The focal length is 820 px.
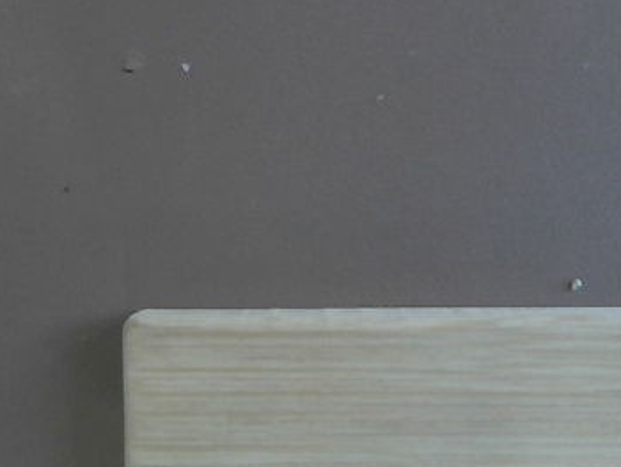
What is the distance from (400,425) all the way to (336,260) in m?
0.05

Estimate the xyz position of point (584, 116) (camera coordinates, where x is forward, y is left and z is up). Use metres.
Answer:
(0.230, -0.075, 0.032)

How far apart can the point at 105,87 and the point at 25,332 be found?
0.08 m

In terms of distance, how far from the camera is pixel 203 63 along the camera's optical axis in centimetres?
23.3

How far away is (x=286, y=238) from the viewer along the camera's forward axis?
0.768 ft

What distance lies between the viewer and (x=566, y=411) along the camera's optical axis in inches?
8.55

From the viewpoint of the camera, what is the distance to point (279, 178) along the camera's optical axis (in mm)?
234

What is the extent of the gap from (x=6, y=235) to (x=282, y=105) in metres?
0.09

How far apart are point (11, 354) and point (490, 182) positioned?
14.7cm

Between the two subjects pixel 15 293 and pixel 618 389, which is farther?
pixel 15 293

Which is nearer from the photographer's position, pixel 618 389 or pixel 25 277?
pixel 618 389

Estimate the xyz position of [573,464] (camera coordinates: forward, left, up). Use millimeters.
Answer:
(218, -68, -60)

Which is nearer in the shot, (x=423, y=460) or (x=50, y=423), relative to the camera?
(x=423, y=460)

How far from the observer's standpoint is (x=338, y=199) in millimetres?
233

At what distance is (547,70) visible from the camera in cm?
23.0

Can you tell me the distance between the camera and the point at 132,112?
0.768ft

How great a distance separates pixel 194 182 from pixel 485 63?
88 mm

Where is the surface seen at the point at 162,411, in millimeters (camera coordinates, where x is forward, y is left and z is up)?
(220, 40, -48)

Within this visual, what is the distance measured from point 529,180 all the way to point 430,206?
0.092 feet

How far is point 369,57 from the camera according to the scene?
9.10 inches

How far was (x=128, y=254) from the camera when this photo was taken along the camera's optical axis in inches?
9.29
